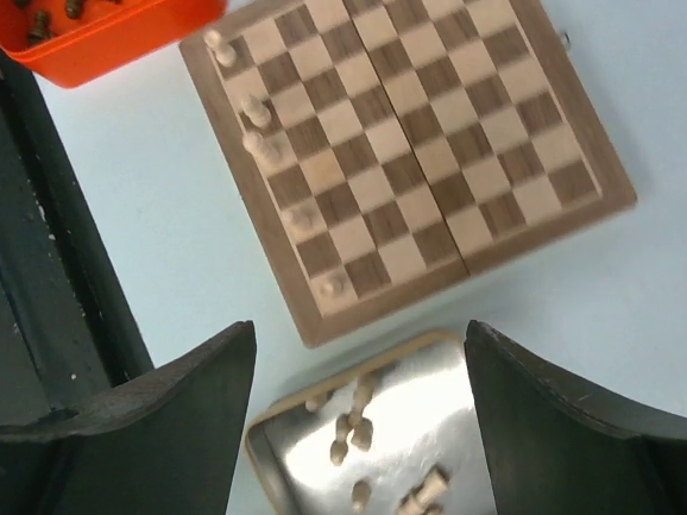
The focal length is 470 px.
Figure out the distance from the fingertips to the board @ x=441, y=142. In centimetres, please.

26.3 cm

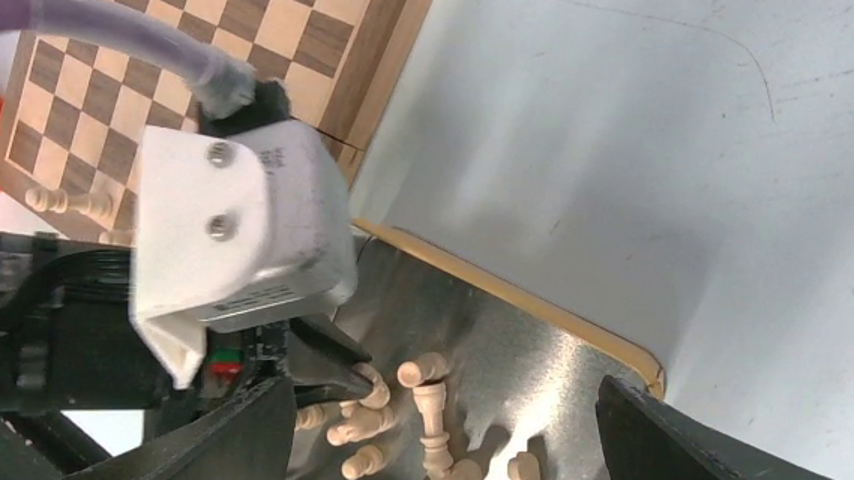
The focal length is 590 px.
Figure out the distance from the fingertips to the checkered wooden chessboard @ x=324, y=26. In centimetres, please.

25.4 cm

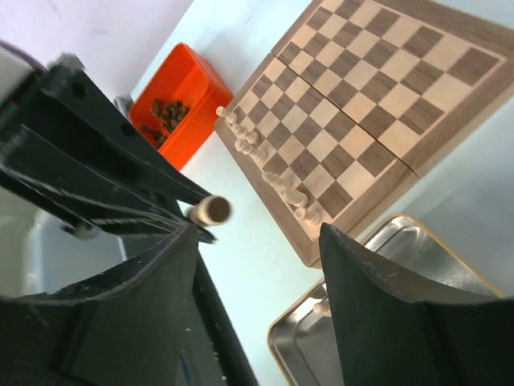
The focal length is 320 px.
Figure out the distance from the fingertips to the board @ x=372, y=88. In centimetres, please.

26.5 cm

